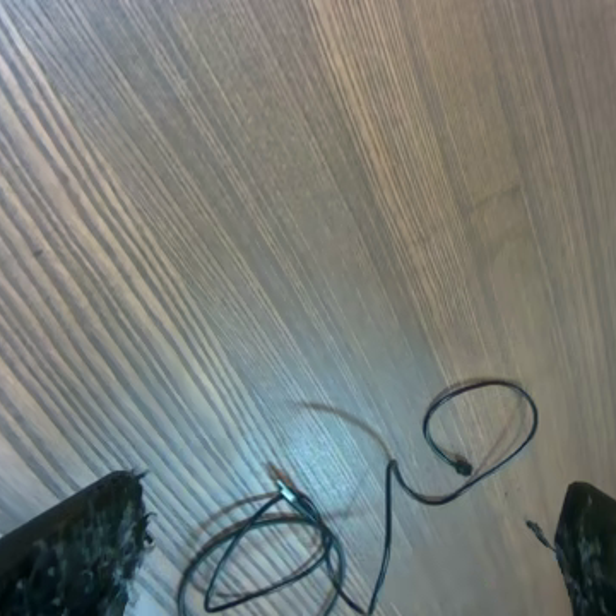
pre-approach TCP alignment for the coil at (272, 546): Left 6.0cm and down 24.5cm
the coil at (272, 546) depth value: 38.5cm
